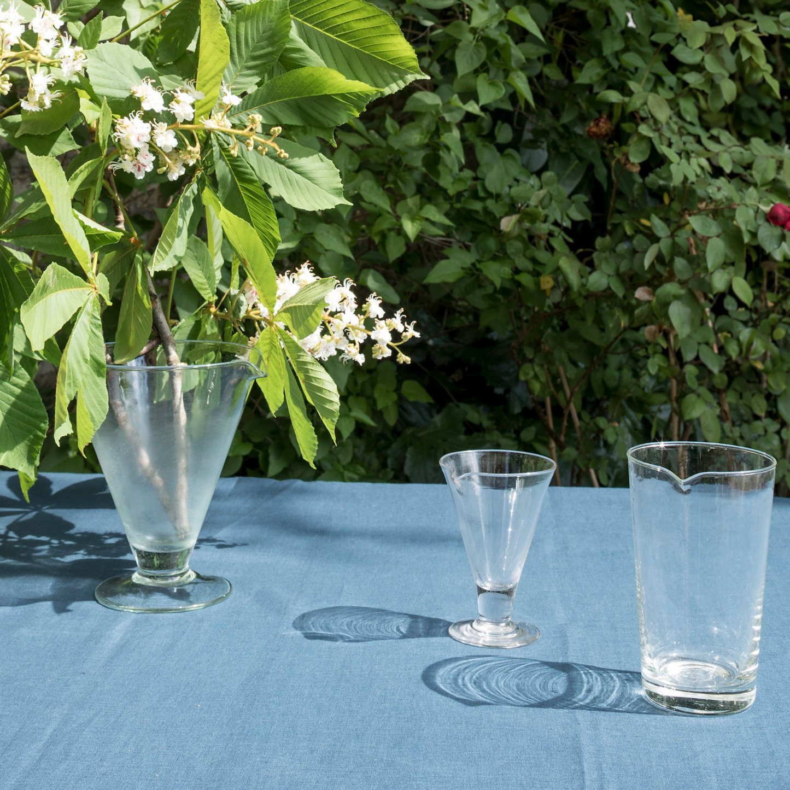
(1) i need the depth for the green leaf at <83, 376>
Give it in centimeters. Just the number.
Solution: 100
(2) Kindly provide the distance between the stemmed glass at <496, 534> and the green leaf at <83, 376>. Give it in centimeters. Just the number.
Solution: 35
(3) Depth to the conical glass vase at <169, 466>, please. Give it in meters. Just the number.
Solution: 1.14
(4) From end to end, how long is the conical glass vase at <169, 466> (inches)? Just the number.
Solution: 10
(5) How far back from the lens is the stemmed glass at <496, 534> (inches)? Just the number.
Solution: 42
